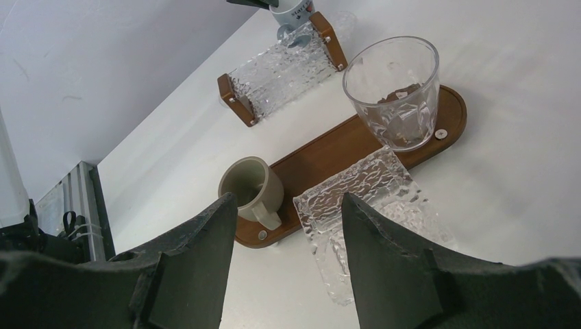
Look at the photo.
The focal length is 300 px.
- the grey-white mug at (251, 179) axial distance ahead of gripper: 13.0 cm
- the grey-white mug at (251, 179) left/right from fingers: 4.9 cm to the left
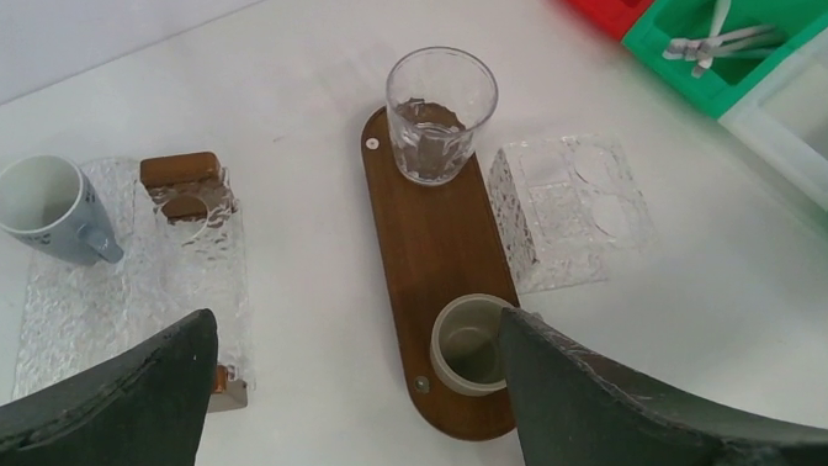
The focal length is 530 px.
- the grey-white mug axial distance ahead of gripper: 20.6 cm
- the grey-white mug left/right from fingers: 24.1 cm to the left
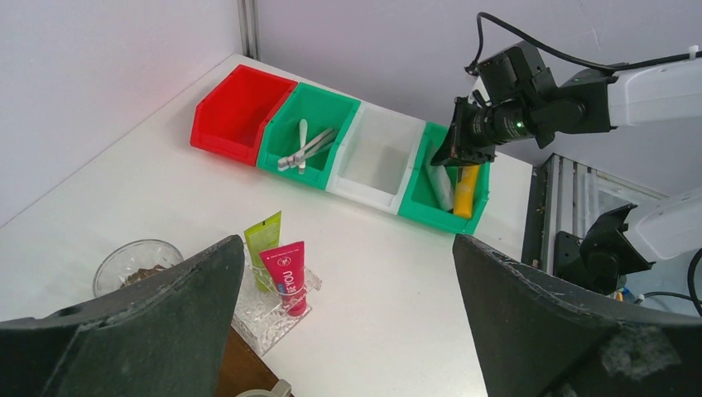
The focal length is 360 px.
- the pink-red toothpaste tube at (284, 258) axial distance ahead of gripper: 10.5 cm
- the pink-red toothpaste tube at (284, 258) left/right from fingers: 6.9 cm to the left
